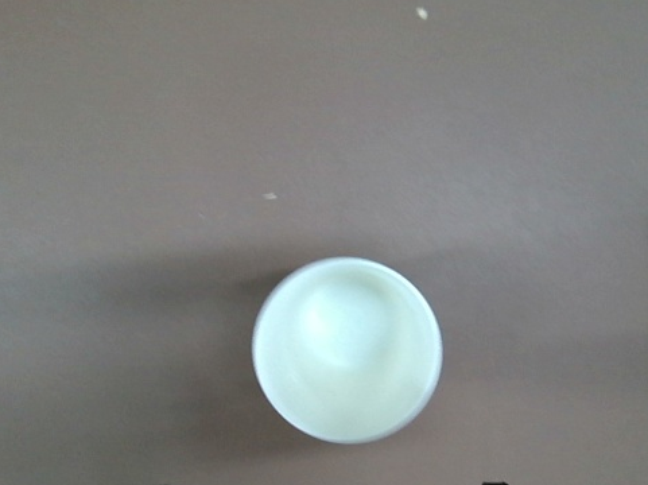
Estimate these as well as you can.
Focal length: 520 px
Question: What's the actual width across the cup at (346,350)? I need it in cm.
Answer: 7

